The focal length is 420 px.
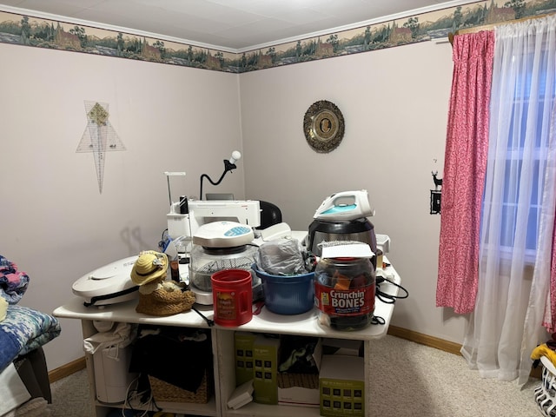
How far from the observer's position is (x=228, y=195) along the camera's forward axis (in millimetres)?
2525

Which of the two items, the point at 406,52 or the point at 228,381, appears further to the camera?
the point at 406,52

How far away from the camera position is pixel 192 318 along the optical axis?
170cm

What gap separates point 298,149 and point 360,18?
1091 millimetres

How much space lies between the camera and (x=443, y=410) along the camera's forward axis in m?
2.35

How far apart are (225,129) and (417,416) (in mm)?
2623

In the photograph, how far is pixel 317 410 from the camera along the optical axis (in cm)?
179

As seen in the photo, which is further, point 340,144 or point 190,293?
point 340,144

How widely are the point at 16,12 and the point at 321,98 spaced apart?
206cm

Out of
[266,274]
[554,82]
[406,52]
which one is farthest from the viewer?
[406,52]

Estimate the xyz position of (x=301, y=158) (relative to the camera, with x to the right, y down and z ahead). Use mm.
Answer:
(192, -416, 3512)

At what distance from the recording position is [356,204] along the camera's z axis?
2021 mm

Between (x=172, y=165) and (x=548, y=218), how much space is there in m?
2.56

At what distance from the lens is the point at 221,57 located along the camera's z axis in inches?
143

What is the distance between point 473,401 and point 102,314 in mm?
2059

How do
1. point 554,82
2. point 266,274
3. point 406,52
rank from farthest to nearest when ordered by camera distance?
point 406,52
point 554,82
point 266,274

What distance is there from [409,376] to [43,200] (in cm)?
255

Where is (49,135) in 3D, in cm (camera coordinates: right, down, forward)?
(-142, -45, 262)

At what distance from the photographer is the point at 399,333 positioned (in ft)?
10.5

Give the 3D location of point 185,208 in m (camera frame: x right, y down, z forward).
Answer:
(-0.51, 0.00, 2.31)

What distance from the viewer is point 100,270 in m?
1.94

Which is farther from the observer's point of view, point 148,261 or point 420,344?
point 420,344

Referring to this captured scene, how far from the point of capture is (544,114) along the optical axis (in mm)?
2293
